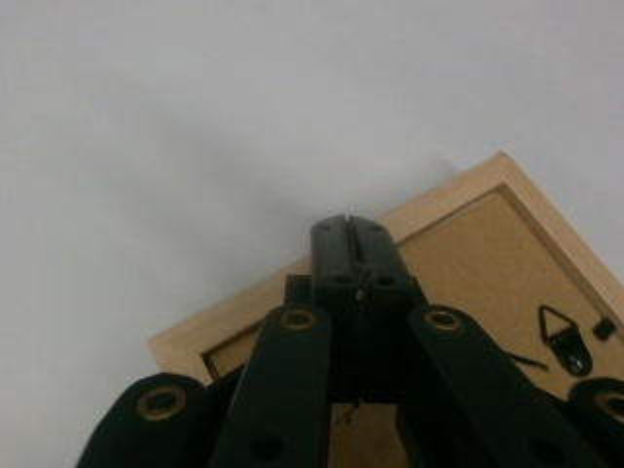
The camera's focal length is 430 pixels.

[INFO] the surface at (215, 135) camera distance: 15.7 cm.
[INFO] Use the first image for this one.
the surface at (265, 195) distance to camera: 15.0 cm.
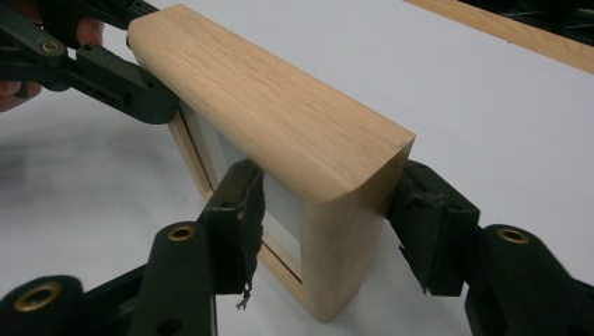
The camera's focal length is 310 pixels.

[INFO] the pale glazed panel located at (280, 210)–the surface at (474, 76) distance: 27.9 cm.
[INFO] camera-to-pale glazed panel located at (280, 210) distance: 9.5 cm.
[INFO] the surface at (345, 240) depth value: 8.0 cm.
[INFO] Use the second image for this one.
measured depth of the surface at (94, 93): 12.8 cm.
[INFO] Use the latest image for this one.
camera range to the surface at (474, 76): 28.9 cm.
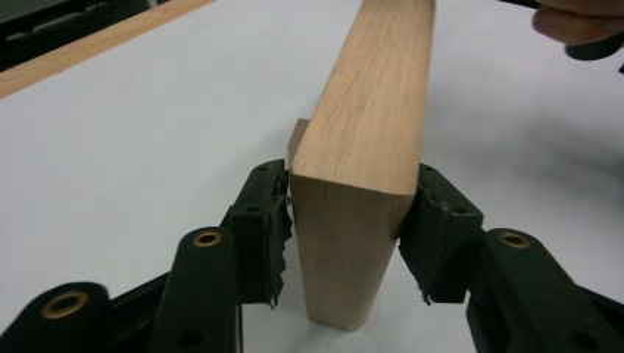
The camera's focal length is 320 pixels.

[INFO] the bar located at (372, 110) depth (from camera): 8.2 cm.
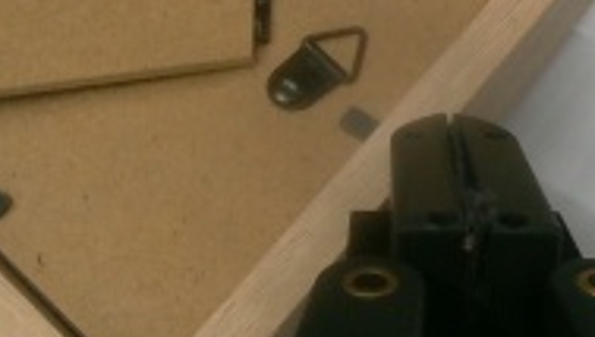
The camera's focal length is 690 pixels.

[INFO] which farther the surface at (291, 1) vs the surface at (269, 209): The surface at (291, 1).
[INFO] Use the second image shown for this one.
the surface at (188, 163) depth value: 17.6 cm.
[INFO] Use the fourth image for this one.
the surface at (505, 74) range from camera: 10.6 cm.
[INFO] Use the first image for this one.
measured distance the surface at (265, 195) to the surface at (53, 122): 7.9 cm.
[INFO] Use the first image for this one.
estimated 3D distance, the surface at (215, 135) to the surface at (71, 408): 9.9 cm.
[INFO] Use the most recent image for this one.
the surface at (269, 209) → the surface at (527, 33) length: 4.8 cm.
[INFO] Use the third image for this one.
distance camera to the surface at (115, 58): 33.6 cm.
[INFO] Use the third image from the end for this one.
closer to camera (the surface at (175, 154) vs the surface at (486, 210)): The surface at (486, 210).
